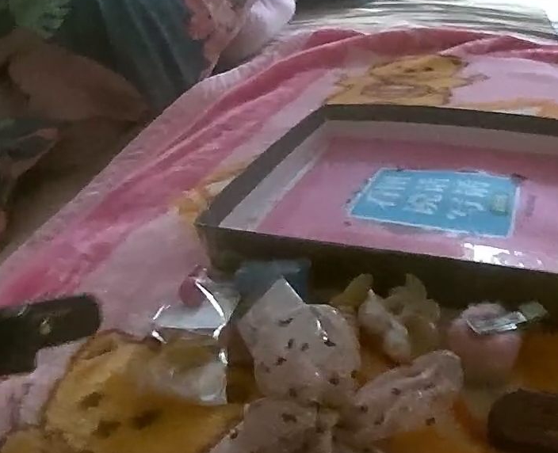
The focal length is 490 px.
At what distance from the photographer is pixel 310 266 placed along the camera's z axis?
288mm

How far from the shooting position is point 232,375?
26.1 cm

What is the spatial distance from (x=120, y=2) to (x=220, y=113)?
21.4 centimetres

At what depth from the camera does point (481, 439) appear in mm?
189

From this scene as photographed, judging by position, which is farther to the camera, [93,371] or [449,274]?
[93,371]

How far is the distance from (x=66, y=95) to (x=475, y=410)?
66.1cm

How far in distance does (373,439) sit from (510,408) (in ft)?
0.211

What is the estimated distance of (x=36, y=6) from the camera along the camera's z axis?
535 millimetres

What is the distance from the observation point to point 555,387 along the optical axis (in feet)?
0.668

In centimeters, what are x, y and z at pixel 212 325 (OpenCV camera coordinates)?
(-3.7, 5.3, 25.9)

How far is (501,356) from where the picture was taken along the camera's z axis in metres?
0.204

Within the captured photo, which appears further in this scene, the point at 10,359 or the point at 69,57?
the point at 69,57

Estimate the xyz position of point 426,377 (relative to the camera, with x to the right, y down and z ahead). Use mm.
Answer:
(63, 64, 194)

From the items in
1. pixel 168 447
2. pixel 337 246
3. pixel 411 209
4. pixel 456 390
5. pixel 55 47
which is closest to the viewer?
pixel 456 390

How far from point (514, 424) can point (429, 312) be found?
7.8 cm

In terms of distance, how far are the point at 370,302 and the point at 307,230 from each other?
11.5 cm

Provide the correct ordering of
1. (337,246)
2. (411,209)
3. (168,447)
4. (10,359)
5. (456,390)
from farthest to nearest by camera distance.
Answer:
(411,209) > (337,246) > (168,447) > (456,390) > (10,359)

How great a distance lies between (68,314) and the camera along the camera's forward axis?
17.7 cm

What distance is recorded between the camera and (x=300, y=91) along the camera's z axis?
0.663 m

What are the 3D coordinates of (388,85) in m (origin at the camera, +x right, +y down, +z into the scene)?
(0.137, -0.190, 0.615)

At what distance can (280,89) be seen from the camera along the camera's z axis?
676mm

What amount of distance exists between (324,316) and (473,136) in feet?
0.970

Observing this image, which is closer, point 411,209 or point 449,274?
point 449,274
